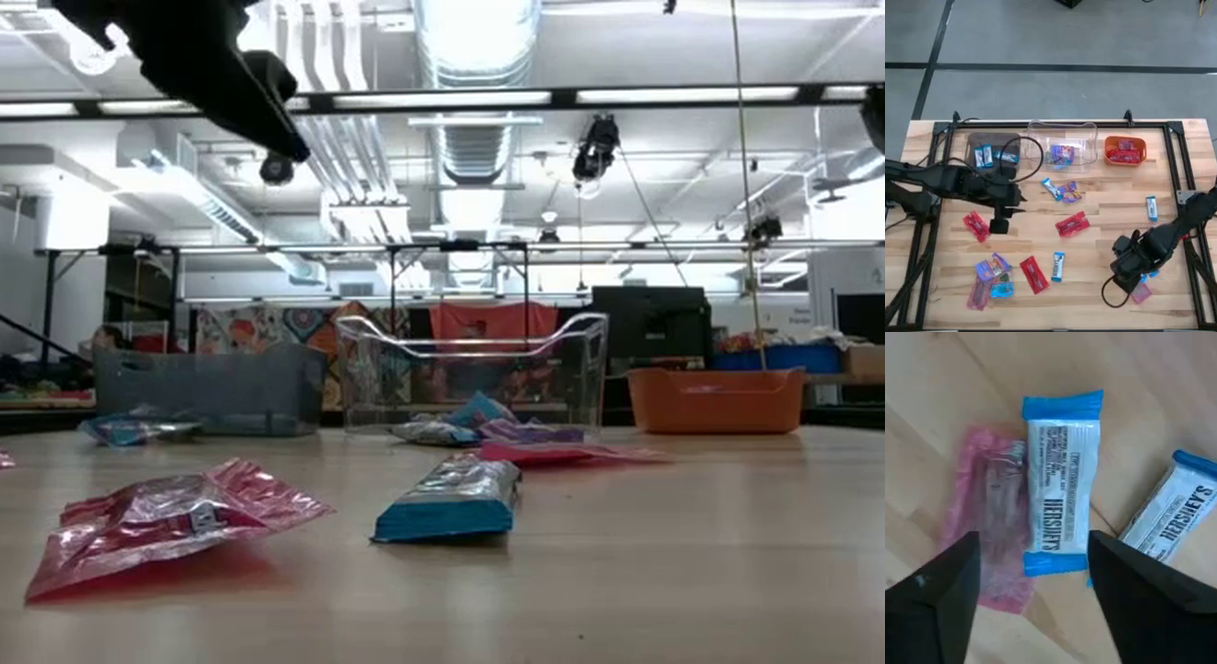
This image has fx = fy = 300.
### Estimate the left/right move needed to align the gripper with the pink wrapper at pixel (992,525). In cm, please. Return JSON. Positive means right.
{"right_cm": -2.2}

### How far in the gripper's pointing direction does the pink wrapper at pixel (992,525) lie beyond the fingertips (cm)? Return JSON.
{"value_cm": 4.4}

